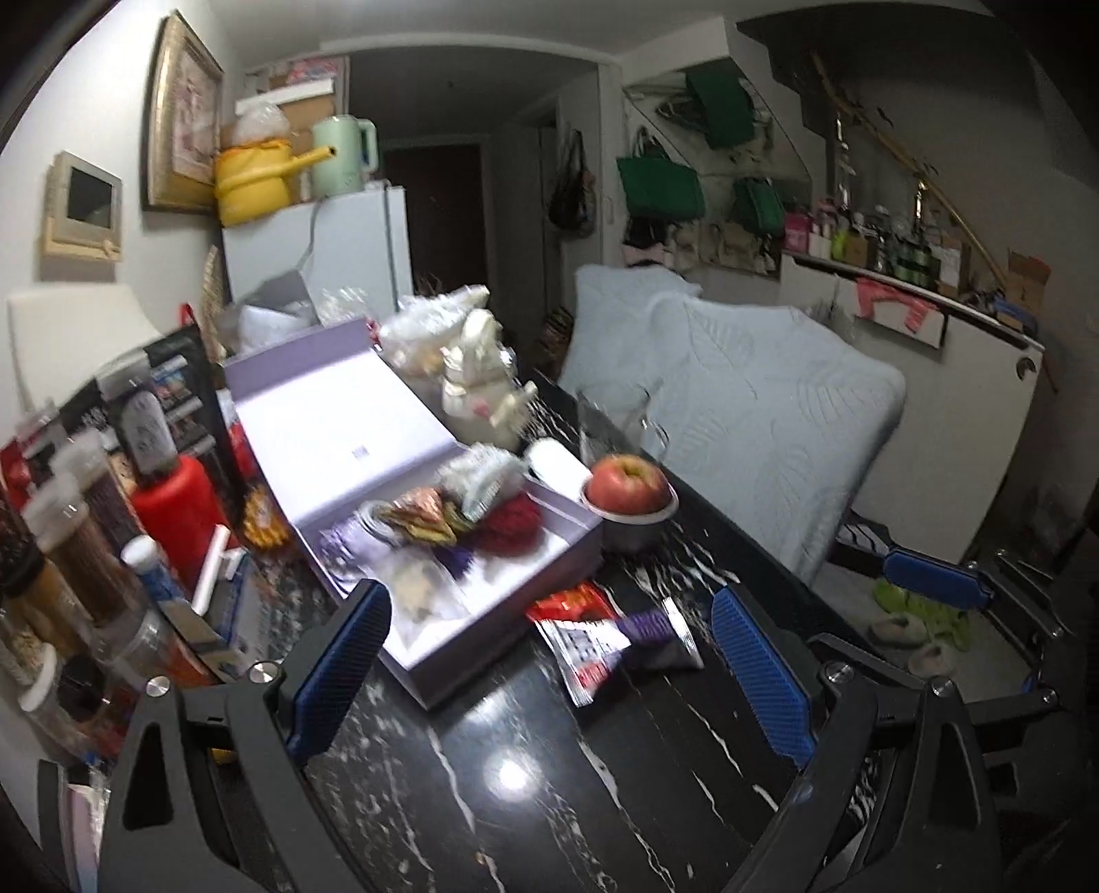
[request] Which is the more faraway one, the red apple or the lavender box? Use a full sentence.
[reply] Measured from the camera, the farther of the red apple and the lavender box is the lavender box.
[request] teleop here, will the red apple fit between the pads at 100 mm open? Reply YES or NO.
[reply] YES
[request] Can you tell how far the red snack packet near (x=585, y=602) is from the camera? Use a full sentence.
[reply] From the viewpoint of this photo, the red snack packet near (x=585, y=602) is 323 mm away.
